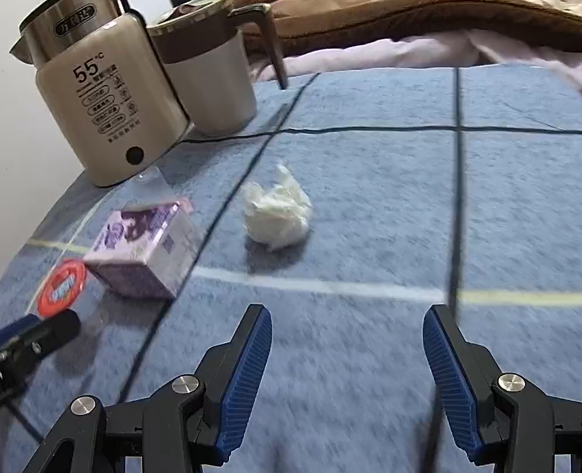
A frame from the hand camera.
How far does the camera sit from the surface at <60, 258>, in cm? Answer in JSON.
=> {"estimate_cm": 29.5}
What distance is the surface at <206, 373> from the camera at, in cm? Answer in JSON.
=> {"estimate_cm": 8.8}
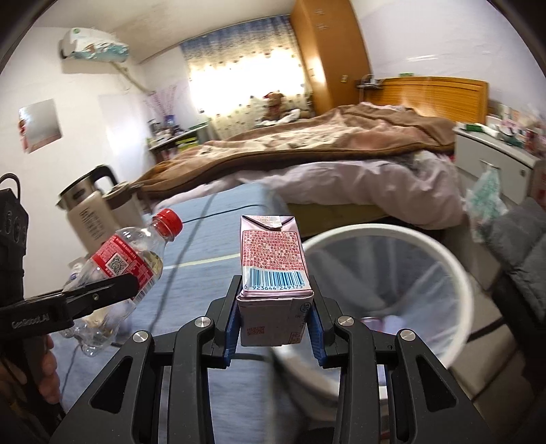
How far does the camera sit from the surface at <196, 281>, in cm? Answer in JSON.
=> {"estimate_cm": 27.7}
What distance is the surface at <414, 141> from the camera at, in cm? Answer in JSON.
=> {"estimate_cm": 65.2}
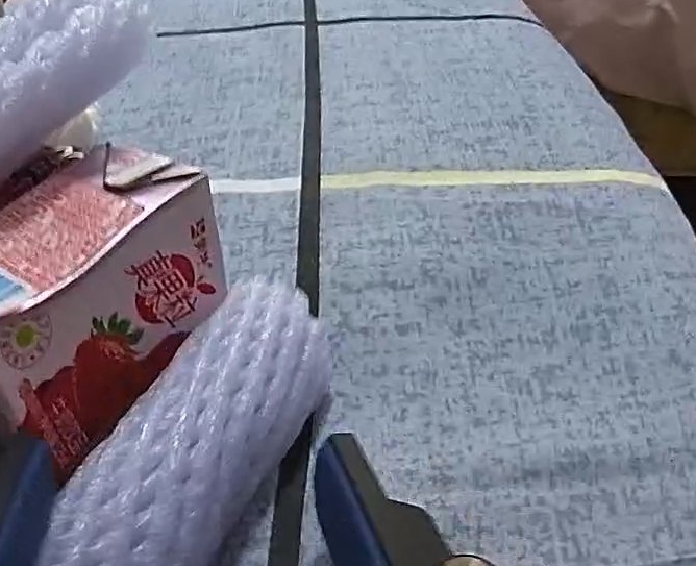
How far does the camera sit from the surface at <378, 302>, in cm? Answer in JSON.
=> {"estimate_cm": 18.1}
What distance is the surface at <255, 459> from the camera at, in cm? Answer in JSON.
=> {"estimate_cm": 13.0}
